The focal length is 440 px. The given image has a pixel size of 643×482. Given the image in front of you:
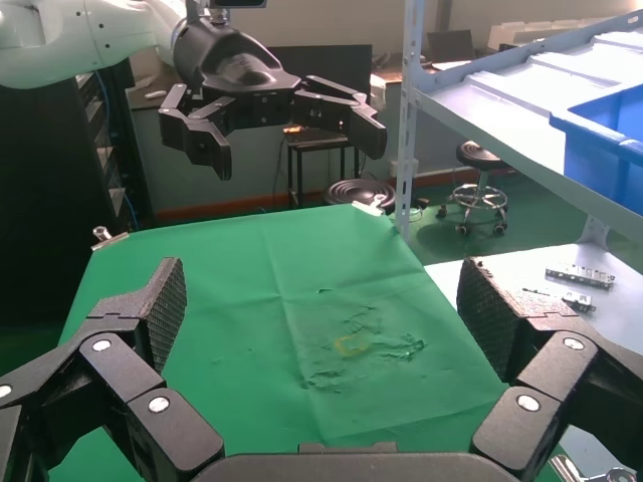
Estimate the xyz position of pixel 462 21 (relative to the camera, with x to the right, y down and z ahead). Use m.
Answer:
(0.846, -1.323, 2.686)

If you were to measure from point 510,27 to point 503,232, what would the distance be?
4.120 ft

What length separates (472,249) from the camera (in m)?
2.292

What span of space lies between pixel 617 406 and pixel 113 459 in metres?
0.532

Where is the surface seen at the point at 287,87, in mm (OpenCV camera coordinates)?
(-25, -114, 326)

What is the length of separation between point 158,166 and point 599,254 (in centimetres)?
227.7

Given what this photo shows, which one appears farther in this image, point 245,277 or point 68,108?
point 68,108

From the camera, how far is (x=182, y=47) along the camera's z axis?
0.389 meters

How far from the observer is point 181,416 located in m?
0.078

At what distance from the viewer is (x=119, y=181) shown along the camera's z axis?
224.7cm

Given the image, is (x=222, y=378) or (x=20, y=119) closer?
(x=222, y=378)

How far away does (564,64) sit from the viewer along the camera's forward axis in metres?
0.617

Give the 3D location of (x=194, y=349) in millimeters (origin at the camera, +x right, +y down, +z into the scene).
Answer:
(-185, 158, 624)

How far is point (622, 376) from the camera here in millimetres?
97

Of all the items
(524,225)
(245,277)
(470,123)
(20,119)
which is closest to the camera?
(470,123)

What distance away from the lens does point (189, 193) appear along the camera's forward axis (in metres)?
2.686

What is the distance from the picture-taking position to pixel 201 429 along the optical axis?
0.075m

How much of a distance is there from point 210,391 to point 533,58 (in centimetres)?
66.7

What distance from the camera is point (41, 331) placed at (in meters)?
2.056

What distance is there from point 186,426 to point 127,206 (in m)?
2.408

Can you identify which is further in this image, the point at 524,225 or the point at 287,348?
the point at 524,225

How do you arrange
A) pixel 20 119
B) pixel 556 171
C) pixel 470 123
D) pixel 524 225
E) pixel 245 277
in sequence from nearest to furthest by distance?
pixel 556 171
pixel 470 123
pixel 245 277
pixel 20 119
pixel 524 225

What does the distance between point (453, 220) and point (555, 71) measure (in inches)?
77.69
